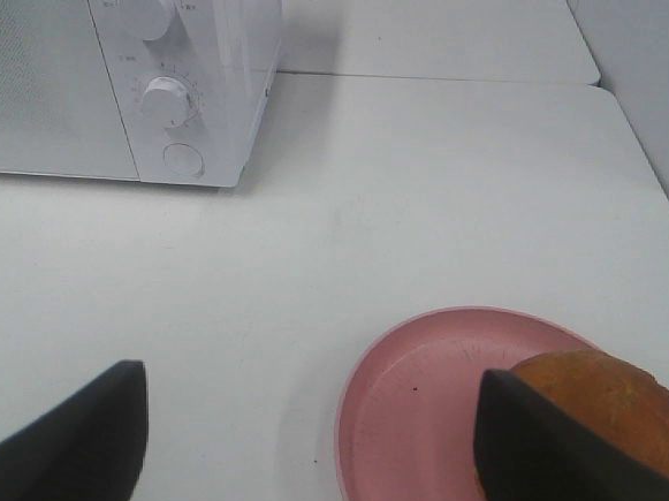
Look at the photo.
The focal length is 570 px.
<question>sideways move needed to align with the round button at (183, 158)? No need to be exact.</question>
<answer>To be in line with the round button at (183, 158), the fingertips should slide 11 centimeters to the left.</answer>
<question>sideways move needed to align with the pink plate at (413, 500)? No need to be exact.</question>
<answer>To be in line with the pink plate at (413, 500), the fingertips should slide 6 centimeters to the right.</answer>
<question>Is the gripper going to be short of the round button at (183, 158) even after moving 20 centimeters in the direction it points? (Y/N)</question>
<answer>Y.</answer>
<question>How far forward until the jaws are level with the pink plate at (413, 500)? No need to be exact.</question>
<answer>The along-axis distance from the fingertips to the pink plate at (413, 500) works out to 16 centimeters.</answer>
